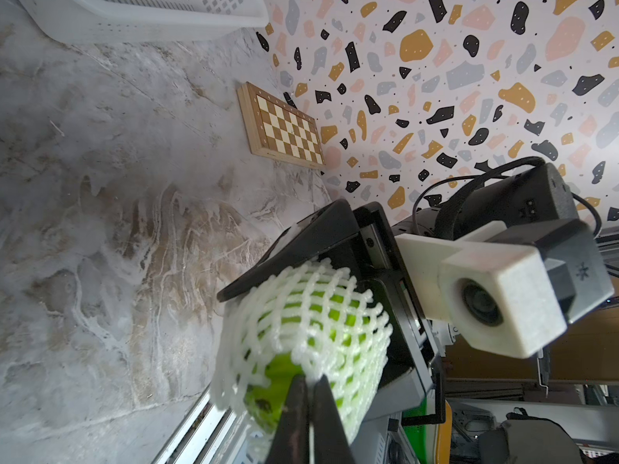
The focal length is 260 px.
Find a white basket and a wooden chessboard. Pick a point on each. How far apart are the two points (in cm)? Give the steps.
White basket: pixel (77, 18), depth ≈ 23.9 cm
Wooden chessboard: pixel (283, 131), depth ≈ 54.4 cm
Offset in the image plane ≈ 15.2 cm
Depth offset = 54.4 - 23.9 = 30.5 cm
Straight-line distance = sqrt(offset in the image plane^2 + depth offset^2) = sqrt(15.2^2 + 30.5^2) = 34.1 cm
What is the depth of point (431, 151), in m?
0.639
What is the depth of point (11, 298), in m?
0.211
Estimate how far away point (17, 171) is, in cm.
23.1
